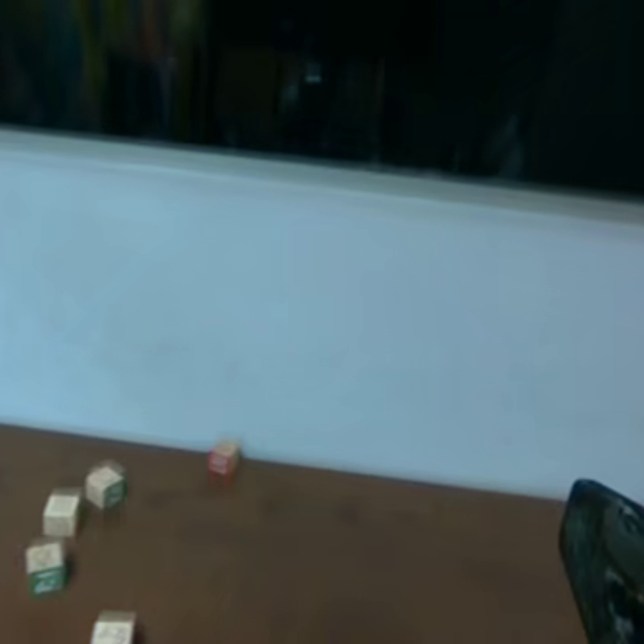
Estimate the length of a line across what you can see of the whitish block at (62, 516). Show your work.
Real size ≈ 4.7 cm
Edge pixels: (62, 489), (62, 535)
Size in pixels = 535 - 489 = 46 px
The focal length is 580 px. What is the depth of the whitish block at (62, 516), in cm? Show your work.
Distance from the camera = focal length * real size / size in pixels = 580 * 4.7 / 46 = 59.3 cm
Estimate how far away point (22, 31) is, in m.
0.641
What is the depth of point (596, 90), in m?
0.610
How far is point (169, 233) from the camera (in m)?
0.662
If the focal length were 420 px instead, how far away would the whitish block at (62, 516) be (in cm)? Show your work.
Distance from the camera = focal length * real size / size in pixels = 420 * 4.7 / 46 = 42.9 cm
